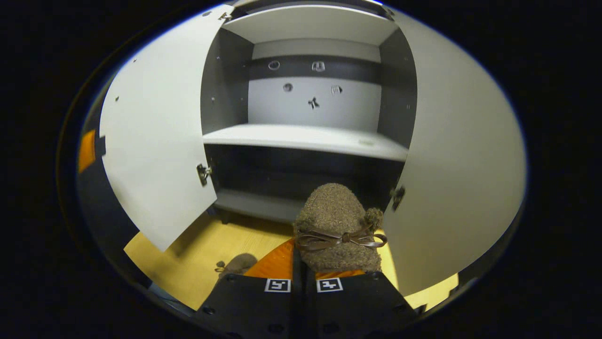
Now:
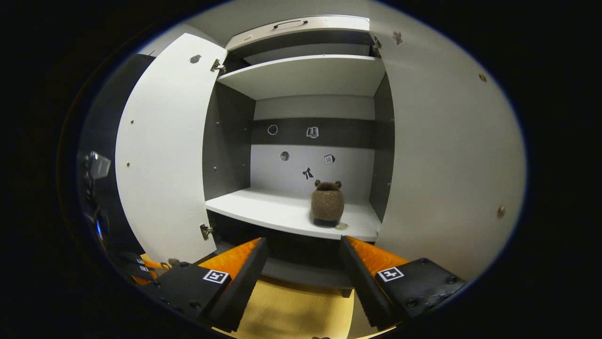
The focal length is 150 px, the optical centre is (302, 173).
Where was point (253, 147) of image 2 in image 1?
[251, 82]
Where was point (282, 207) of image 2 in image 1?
[293, 133]
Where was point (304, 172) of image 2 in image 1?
[310, 101]
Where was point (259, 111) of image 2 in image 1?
[258, 52]
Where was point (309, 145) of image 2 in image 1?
[315, 77]
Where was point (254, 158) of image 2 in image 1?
[252, 93]
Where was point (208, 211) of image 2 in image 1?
[206, 146]
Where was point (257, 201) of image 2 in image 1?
[263, 131]
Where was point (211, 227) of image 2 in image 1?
[209, 167]
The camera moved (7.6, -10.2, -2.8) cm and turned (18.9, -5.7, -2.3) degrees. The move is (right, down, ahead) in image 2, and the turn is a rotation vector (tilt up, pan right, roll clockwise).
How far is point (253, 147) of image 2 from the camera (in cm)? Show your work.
Same point in image 1: (251, 82)
Lens distortion: too large to triangulate
Depth ≈ 60.4 cm
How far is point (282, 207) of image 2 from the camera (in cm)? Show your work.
Same point in image 1: (293, 133)
Lens distortion: too large to triangulate
Depth ≈ 41.9 cm
